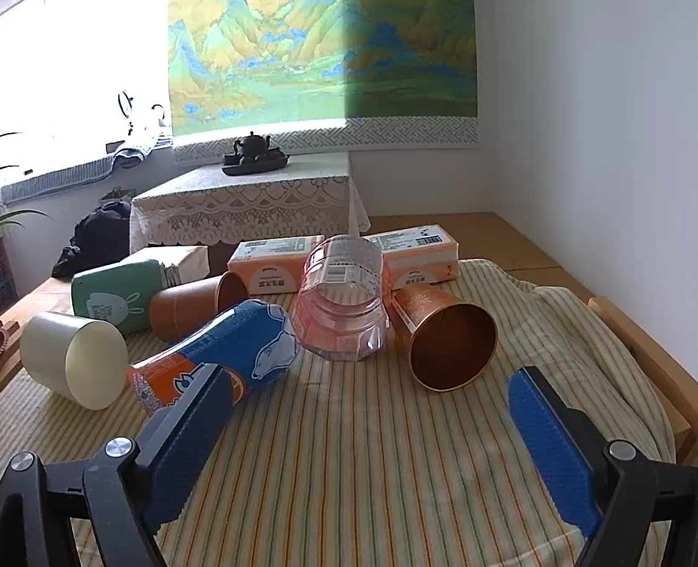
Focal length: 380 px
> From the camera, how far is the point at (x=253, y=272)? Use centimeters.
Somewhere near 44.2 cm.
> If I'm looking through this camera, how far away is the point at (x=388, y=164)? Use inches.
That's 68.1 in.
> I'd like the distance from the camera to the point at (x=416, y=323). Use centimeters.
27.0 cm.
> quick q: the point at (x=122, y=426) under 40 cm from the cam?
Yes.
